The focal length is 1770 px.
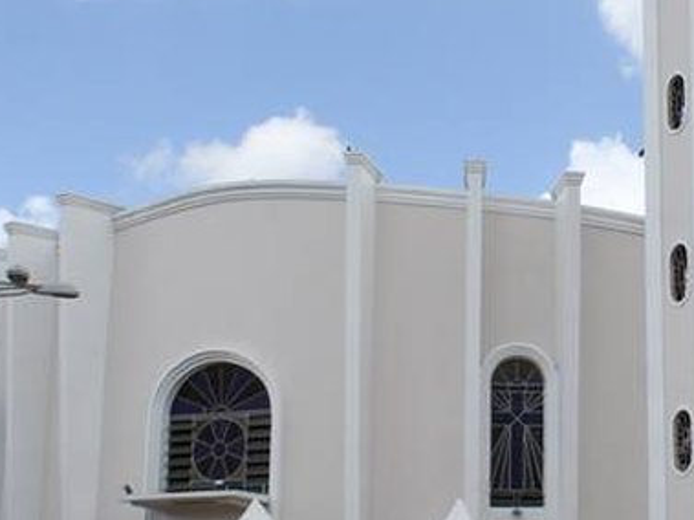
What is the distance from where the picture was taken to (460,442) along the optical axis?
36.7 m

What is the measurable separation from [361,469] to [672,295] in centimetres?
820

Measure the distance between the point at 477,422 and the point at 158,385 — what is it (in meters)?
6.82

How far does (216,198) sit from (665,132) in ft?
36.1

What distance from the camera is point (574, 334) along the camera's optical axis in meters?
37.0

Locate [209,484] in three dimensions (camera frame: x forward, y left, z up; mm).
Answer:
(37493, 2829, -4679)

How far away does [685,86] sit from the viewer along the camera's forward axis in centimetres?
3130

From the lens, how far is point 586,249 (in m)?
38.3

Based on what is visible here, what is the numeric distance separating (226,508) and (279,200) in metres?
6.58

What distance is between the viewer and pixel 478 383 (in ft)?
120

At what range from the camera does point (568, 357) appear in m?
37.0

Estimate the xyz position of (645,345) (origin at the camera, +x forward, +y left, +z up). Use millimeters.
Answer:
(36455, -6188, -1767)

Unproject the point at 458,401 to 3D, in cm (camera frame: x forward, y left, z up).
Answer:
(3693, -233, -296)

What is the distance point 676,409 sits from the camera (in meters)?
30.3

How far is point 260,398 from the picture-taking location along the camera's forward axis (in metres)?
37.6

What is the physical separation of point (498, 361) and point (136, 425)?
7.74 meters

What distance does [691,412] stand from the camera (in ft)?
97.9
